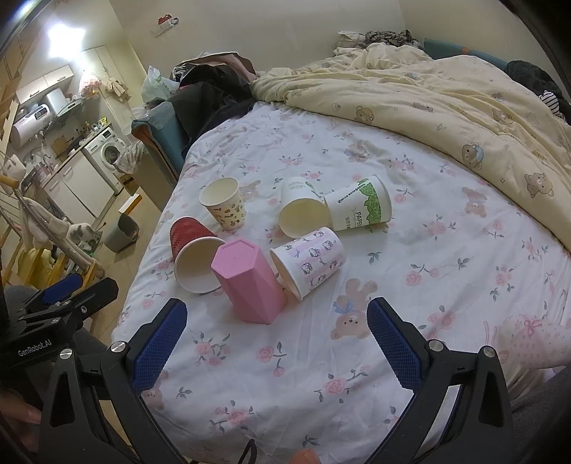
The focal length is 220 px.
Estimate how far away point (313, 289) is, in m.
0.248
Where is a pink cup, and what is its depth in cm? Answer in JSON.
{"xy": [246, 277], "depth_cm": 20.3}
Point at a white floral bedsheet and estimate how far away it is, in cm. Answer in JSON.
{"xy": [459, 260], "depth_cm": 21.1}
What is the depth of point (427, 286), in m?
0.214
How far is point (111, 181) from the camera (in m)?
2.123
